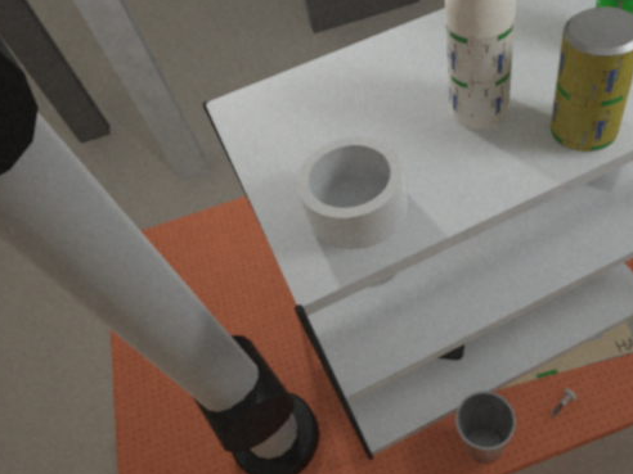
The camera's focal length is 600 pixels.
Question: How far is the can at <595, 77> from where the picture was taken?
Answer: 48.5 cm.

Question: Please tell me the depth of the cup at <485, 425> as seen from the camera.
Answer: 85.5 cm.

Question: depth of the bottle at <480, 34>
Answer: 51.5 cm.

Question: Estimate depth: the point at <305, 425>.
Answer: 89.4 cm.

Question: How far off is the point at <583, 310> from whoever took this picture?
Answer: 91.7 cm.

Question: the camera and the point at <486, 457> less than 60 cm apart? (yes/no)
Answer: No.

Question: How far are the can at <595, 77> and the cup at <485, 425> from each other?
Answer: 55.5 cm.

